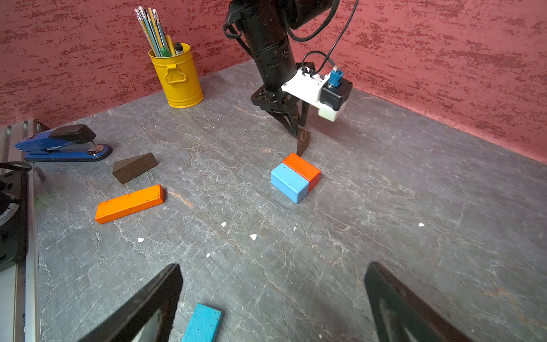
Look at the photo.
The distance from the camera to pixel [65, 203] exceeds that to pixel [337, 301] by 9.3 cm.
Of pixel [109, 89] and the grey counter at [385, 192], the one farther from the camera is pixel [109, 89].
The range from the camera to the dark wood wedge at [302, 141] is 35.7 cm.
